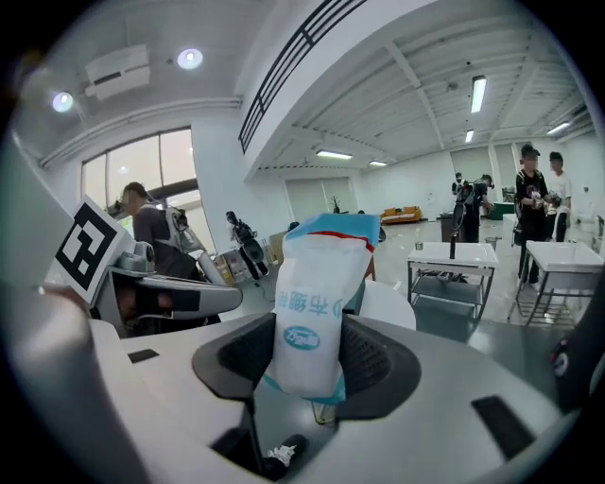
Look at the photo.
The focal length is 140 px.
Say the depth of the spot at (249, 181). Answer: 3.64 m from the camera.
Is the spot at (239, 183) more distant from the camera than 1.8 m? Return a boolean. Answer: true
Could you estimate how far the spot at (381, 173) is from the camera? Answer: I'd estimate 5.65 m.
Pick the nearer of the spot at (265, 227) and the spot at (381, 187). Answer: The spot at (265, 227) is closest.
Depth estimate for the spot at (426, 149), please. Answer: Around 3.81 m.
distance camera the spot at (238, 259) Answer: 3.22 m from the camera.
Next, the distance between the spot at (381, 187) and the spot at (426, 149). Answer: Roughly 2.48 m in a straight line.
